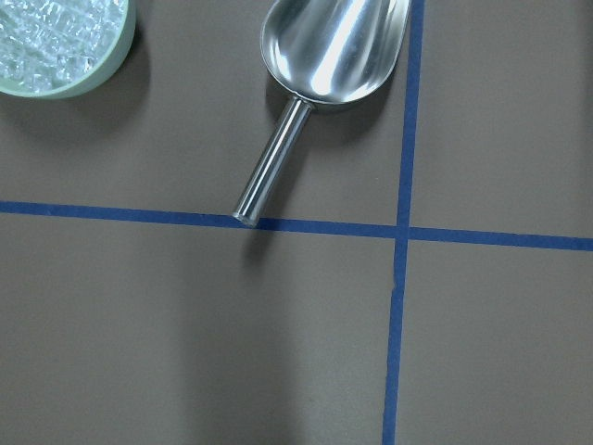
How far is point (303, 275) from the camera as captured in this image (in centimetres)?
34.0

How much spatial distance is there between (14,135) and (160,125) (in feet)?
0.407

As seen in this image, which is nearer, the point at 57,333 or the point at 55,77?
the point at 55,77

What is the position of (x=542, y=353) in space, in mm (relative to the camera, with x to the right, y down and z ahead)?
(189, 102, 329)

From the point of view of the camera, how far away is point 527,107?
1.083 ft

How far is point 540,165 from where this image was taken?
0.329 m

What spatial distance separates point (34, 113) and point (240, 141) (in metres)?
0.173

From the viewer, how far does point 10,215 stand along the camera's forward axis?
354 mm

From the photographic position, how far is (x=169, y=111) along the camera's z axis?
34.6 centimetres

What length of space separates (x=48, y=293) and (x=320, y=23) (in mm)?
304

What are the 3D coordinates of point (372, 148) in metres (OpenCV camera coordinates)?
(0.058, -0.057, 0.337)

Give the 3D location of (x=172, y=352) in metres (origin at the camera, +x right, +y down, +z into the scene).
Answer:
(-0.101, 0.106, 0.346)

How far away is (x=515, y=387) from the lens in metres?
0.330

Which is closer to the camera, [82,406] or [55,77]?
[55,77]

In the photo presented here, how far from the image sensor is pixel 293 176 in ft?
1.117

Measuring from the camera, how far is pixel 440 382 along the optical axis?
1.094ft

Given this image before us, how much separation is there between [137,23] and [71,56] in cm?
6.2

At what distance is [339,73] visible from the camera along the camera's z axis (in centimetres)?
31.3

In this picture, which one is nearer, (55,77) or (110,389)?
(55,77)

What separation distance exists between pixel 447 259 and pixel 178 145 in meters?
0.232

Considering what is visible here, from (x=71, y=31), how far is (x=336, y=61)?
198 mm
